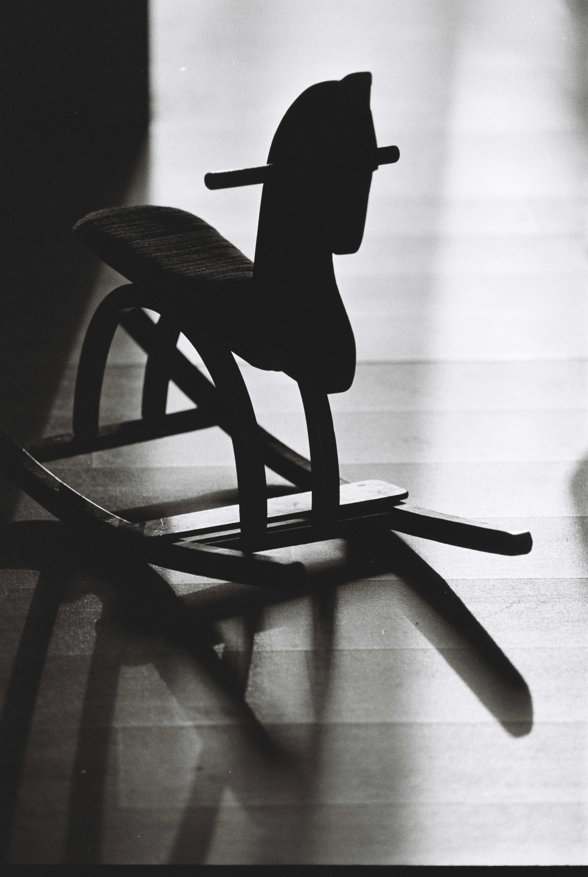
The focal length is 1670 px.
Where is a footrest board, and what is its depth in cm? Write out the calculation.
Location: (277, 512)
Endpoints: (143, 531), (406, 491)
Size in the image = √((406 − 143)² + (531 − 491)²) = 266 px
True size ≈ 30.8 cm
Distance from the camera = focal length × true size / size in the image = 1670 × 30.8 / 266 = 193.4 cm
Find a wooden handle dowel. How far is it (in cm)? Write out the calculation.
Location: (270, 169)
Endpoints: (204, 182), (399, 153)
Size in the image = √((399 − 204)² + (182 − 153)²) = 197 px
True size ≈ 20.5 cm
Distance from the camera = focal length × true size / size in the image = 1670 × 20.5 / 197 = 173.8 cm
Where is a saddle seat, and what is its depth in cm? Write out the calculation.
Location: (184, 272)
Endpoints: (97, 210), (283, 356)
Size in the image = √((283 − 97)² + (356 − 210)²) = 236 px
True size ≈ 26.6 cm
Distance from the camera = focal length × true size / size in the image = 1670 × 26.6 / 236 = 188.2 cm
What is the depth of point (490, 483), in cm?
211.6
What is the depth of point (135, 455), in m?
2.210
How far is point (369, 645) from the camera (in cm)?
177.5
